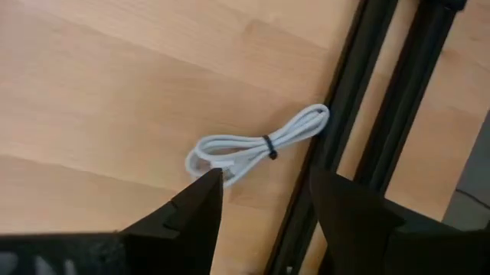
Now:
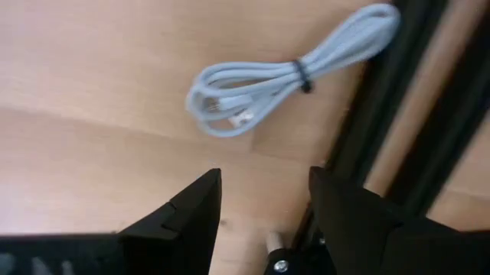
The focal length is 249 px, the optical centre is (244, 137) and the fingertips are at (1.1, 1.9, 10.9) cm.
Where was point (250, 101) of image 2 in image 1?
[233, 163]
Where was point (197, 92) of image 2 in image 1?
[194, 156]
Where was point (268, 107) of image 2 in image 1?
[246, 168]
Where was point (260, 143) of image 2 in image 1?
[237, 195]
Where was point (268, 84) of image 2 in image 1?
[246, 152]
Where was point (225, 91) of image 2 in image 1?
[215, 156]
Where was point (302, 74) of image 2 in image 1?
[270, 146]
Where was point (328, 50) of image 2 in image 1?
[288, 131]
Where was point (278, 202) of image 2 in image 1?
[248, 245]
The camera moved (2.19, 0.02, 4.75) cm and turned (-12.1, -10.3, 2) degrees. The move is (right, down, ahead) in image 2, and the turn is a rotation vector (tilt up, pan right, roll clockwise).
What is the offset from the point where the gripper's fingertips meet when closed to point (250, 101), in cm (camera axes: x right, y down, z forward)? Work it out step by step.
In image 1: (233, 163)
Lens distortion: small
Corrected for the turn = (233, 163) rotated by (12.1, 10.3, -2) degrees = (278, 110)
Parallax in x = 278 − 250 = 28 px
Pixels from centre = 278 − 244 = 34 px
Depth = (focal length × move right − pixels from centre × move ahead) ÷ parallax = (249 × 2.19 − 34 × 4.75) ÷ 28 = (545.31 − 161.5) ÷ 28 = 383.81 ÷ 28 = 13.7 cm
Right of the camera = (x − centre x) × depth ÷ focal length = (250 − 244) × 13.7 ÷ 249 = 0.3 cm
Down from the camera = (y − centre y) × depth ÷ focal length = (101 − 137) × 13.7 ÷ 249 = -2.0 cm
From the fingertips = (right, down, depth) − fingertips = (0.3, -2.0, 13.7) − (1.1, 1.9, 10.9) = (-0.8, -3.9, 2.8) cm
Between the fingers? no
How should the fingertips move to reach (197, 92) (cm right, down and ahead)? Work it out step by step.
In image 1: (194, 156)
Lens distortion: small
Corrected for the turn = (194, 156) rotated by (12.1, 10.3, -2) degrees = (239, 104)
Parallax in x = 239 − 197 = 42 px
Pixels from centre = 239 − 244 = -5 px
Depth = (focal length × move right − pixels from centre × move ahead) ÷ parallax = (249 × 2.19 − (-5) × 4.75) ÷ 42 = (545.31 − (-23.75)) ÷ 42 = 569.06 ÷ 42 = 13.5 cm
Right of the camera = (x − centre x) × depth ÷ focal length = (197 − 244) × 13.5 ÷ 249 = -2.5 cm
Down from the camera = (y − centre y) × depth ÷ focal length = (92 − 137) × 13.5 ÷ 249 = -2.4 cm
From the fingertips = (right, down, depth) − fingertips = (-2.5, -2.4, 13.5) − (1.1, 1.9, 10.9) = (-3.6, -4.3, 2.6) cm
Between the fingers? no
